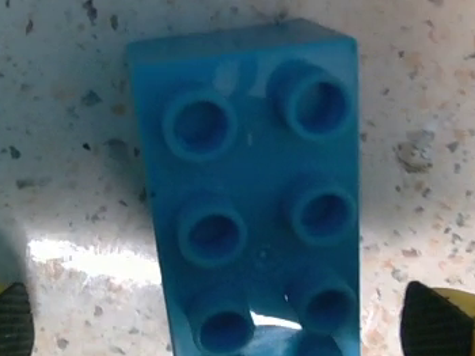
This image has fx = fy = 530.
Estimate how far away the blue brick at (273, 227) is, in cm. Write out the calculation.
True size ~ 2.9 cm
Endpoints: (156, 243), (358, 216)
Apparent size = sqrt((358 - 156)**2 + (243 - 216)**2) = 204 px
Distance = focal length * true size / apparent size = 530 * 2.9 / 204 = 7.5 cm
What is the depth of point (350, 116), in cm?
7.2
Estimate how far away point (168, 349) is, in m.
0.106
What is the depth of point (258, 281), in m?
0.081
